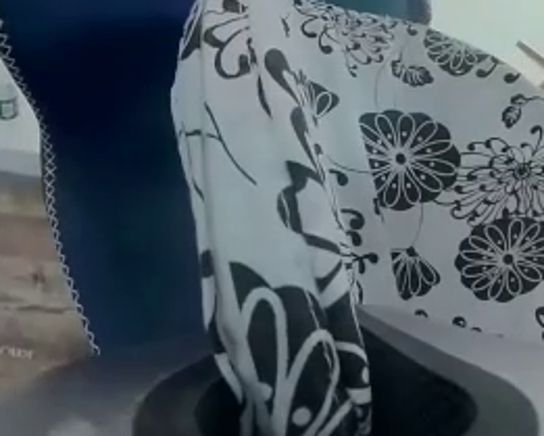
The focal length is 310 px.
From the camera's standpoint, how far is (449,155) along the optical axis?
204mm

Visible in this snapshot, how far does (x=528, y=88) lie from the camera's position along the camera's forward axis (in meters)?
0.183

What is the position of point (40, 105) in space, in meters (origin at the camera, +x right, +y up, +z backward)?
(-0.169, 0.072, -0.195)

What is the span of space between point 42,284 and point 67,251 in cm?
43.7

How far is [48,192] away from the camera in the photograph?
238 millimetres

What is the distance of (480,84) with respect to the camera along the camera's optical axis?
0.195m

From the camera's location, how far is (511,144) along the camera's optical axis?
0.193 m

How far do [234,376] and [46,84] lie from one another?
21.6 centimetres

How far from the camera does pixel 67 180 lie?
0.228 m

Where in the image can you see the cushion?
(440, 186)

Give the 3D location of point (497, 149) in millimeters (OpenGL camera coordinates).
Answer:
(169, 46, -197)

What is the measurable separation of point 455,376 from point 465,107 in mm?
209

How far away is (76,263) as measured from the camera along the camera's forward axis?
0.776ft

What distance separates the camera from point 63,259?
23.8 cm

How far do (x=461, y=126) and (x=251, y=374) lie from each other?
0.717 feet
